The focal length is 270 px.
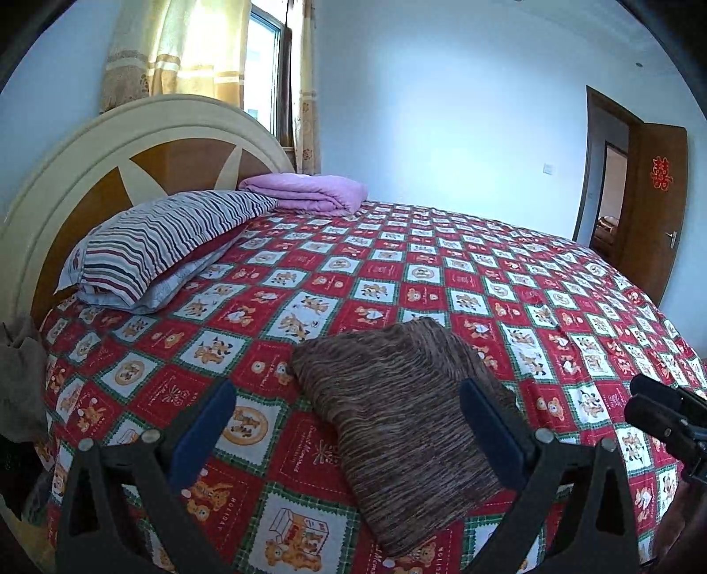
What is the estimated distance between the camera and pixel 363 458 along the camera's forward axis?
193 mm

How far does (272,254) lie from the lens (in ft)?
2.190

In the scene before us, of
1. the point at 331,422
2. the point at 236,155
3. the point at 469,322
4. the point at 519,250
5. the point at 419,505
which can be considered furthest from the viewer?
the point at 236,155

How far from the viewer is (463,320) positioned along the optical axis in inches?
17.65

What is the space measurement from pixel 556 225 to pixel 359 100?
2.077m

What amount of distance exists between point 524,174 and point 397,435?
2456 mm

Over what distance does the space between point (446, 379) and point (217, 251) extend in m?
0.561

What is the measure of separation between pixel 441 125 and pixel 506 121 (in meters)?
0.598

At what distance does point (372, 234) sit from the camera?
850mm

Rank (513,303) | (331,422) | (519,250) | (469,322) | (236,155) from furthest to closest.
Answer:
(236,155)
(519,250)
(513,303)
(469,322)
(331,422)

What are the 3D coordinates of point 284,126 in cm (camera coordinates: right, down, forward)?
(-40.7, -117.6, 151.5)

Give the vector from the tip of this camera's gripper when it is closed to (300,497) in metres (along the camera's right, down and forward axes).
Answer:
(-0.039, 0.136, 0.057)

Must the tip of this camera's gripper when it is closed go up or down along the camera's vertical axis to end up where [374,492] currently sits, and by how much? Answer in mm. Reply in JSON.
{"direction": "down", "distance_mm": 117}

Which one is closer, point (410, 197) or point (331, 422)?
point (331, 422)

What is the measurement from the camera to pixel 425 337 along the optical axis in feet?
1.108

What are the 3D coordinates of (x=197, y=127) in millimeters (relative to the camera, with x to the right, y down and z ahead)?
(-567, -665, 764)

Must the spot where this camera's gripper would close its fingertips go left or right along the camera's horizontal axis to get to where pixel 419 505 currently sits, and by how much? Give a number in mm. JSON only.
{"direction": "right", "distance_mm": 60}

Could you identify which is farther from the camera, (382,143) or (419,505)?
(382,143)

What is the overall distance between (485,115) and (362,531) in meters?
2.525

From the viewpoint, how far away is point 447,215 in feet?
4.156

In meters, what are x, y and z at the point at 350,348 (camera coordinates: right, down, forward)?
(0.006, 0.054, 0.304)

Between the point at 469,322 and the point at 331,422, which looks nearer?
the point at 331,422

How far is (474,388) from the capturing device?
3.68 inches

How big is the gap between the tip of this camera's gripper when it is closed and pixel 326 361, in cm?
15.9

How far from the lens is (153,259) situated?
1.211 feet

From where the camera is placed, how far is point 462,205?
202.6cm

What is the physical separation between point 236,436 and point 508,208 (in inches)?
97.20
